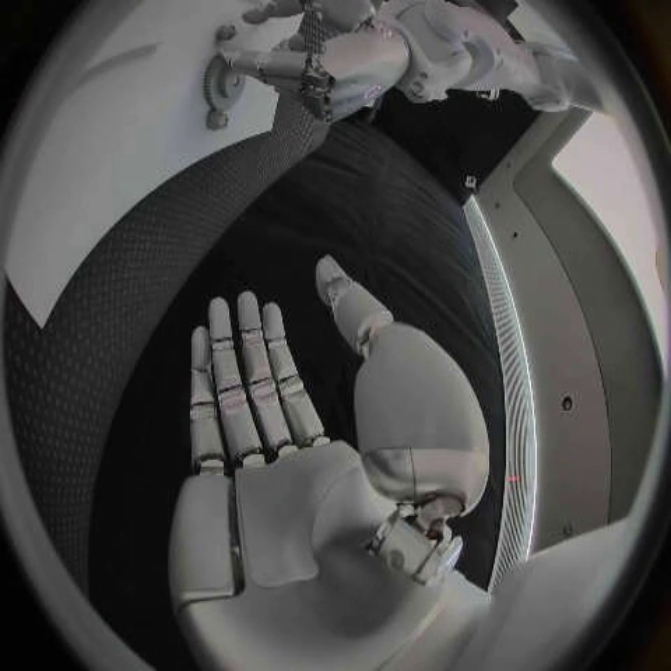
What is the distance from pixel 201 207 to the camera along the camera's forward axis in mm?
202

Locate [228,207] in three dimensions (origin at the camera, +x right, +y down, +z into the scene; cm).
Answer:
(-17.9, -17.8, 26.7)

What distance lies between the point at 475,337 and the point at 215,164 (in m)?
1.622

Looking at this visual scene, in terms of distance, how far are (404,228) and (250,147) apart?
1146 millimetres

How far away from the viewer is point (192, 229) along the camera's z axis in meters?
0.202

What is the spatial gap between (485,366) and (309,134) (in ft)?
5.226

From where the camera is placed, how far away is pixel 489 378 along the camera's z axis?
44.37 inches

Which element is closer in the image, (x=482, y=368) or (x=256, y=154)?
(x=256, y=154)

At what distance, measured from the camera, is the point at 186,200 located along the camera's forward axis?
0.544 feet

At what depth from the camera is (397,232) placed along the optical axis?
3.534 ft

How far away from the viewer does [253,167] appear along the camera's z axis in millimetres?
273

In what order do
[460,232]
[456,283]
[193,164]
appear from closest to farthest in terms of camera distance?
[193,164], [456,283], [460,232]

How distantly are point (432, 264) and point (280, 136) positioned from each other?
1.193 meters

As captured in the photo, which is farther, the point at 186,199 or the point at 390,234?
the point at 390,234

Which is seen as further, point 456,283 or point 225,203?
point 456,283

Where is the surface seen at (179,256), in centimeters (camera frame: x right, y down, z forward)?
(-21.1, -8.7, 19.9)

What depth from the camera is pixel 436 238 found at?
4.360 feet

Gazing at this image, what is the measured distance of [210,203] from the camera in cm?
21.5

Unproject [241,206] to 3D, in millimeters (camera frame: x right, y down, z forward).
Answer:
(-175, -200, 305)

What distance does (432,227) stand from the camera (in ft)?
4.472

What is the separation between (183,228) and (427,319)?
1.061 meters

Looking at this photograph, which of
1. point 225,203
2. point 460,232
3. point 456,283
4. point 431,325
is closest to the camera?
point 225,203

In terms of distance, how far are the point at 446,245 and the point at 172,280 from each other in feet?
5.931
